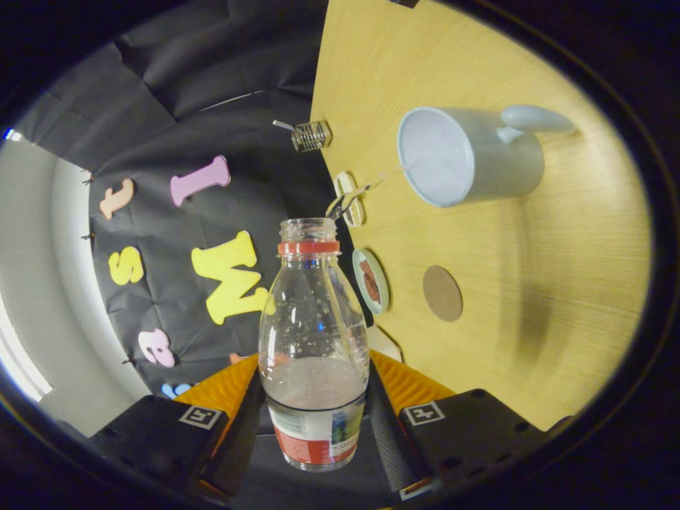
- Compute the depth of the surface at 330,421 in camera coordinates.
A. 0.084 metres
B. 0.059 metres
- A.
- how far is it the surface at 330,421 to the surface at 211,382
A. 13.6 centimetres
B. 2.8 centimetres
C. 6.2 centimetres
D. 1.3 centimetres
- C.
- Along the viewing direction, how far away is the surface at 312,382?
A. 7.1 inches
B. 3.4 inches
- B.
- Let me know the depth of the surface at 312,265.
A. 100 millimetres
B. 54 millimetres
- A.
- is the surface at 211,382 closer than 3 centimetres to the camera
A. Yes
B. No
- B.
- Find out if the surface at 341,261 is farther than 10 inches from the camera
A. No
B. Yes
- B.
